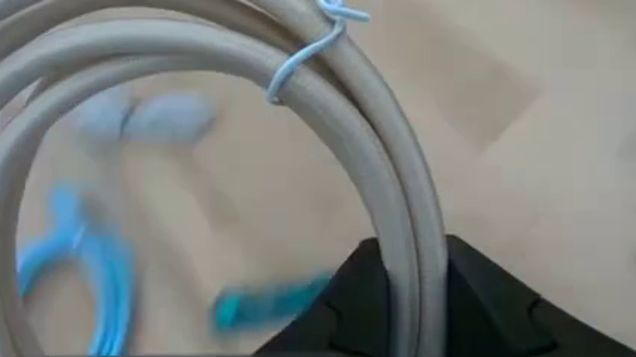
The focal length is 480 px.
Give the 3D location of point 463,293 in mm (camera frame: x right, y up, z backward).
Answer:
(24, -19, -78)

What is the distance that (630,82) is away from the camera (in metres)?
0.240

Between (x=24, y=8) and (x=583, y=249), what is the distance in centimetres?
24.1

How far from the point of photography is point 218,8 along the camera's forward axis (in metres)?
0.094

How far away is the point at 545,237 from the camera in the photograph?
0.786ft

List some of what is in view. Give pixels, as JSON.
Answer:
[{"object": "coiled beige cable", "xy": [180, 6]}]

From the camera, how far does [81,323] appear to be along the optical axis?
36.6 cm

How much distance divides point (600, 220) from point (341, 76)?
0.198m

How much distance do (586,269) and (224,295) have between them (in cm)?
21.5

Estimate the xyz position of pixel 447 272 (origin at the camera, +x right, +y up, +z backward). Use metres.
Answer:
(0.024, -0.018, -0.088)

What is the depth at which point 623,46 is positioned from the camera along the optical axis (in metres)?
0.246

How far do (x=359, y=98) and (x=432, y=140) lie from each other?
0.199 metres

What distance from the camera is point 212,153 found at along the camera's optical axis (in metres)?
0.354

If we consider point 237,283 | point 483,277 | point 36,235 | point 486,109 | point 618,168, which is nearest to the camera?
point 483,277

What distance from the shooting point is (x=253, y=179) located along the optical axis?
0.332 metres

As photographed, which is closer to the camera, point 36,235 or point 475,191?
point 475,191

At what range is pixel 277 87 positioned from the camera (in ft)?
0.294

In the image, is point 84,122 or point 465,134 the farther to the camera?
point 84,122
